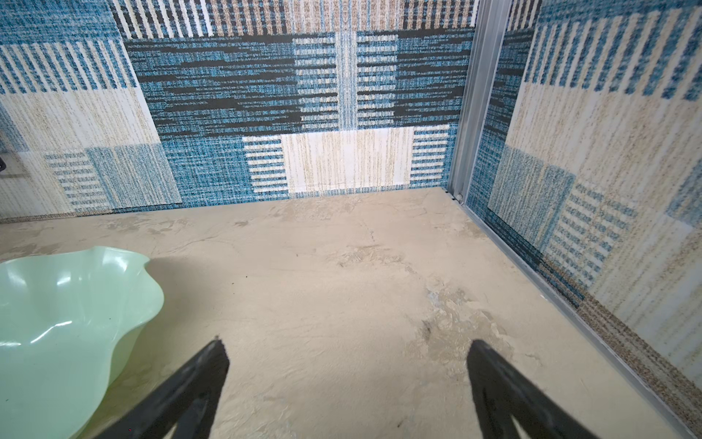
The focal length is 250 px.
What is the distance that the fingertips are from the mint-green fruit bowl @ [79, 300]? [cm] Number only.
31.0
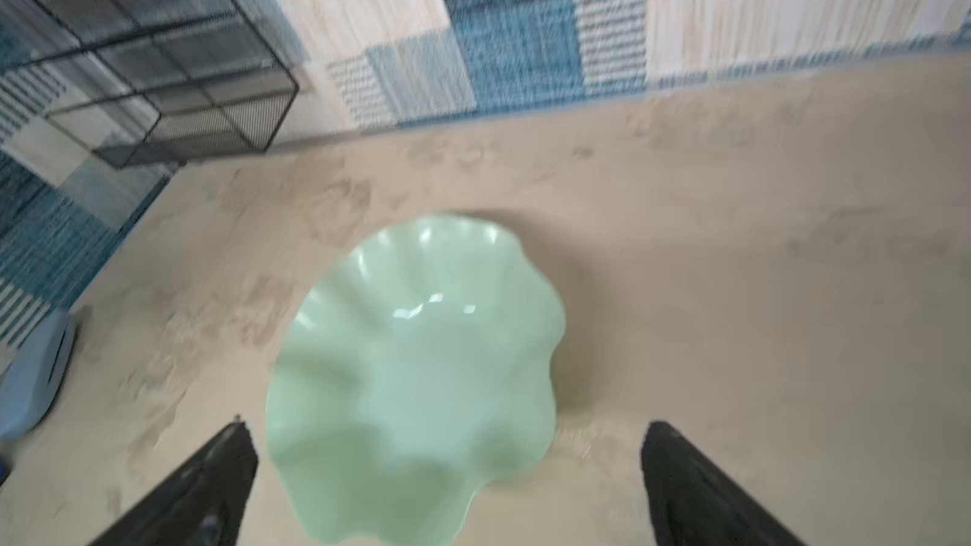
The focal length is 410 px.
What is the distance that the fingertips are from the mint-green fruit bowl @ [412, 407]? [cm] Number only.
26.0
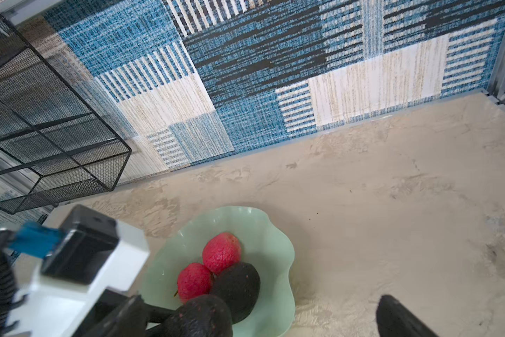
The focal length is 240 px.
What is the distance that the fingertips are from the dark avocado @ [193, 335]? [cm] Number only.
13.2
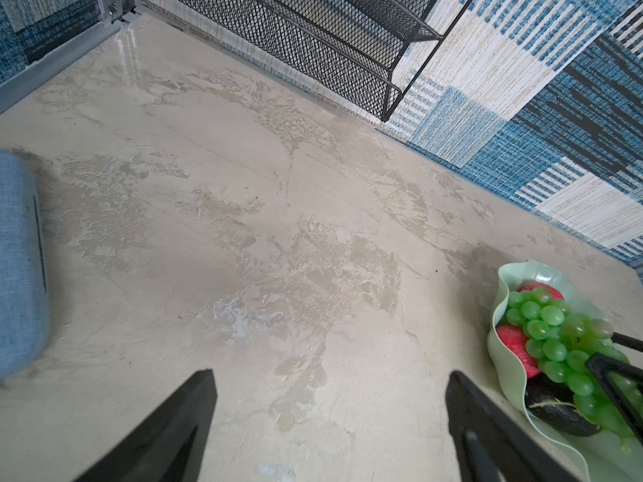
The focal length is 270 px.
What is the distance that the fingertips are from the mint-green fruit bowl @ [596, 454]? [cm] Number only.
39.2
